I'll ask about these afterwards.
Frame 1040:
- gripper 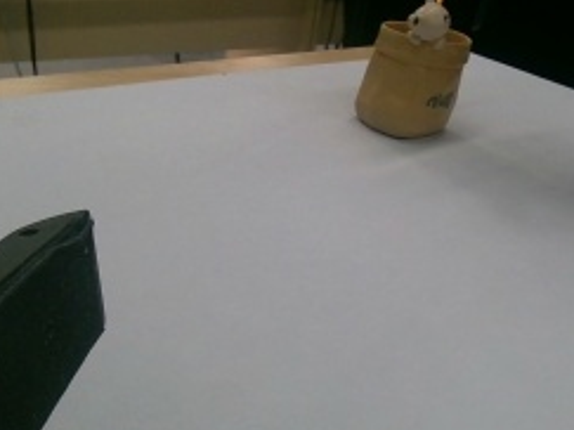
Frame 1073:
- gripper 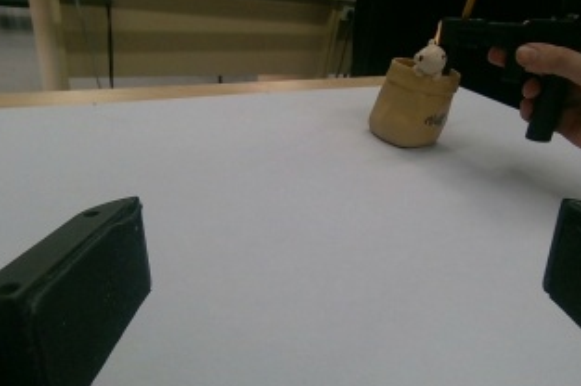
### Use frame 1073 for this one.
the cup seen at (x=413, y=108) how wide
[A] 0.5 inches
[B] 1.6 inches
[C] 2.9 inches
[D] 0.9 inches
C

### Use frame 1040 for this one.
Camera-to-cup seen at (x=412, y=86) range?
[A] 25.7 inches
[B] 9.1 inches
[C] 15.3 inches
C

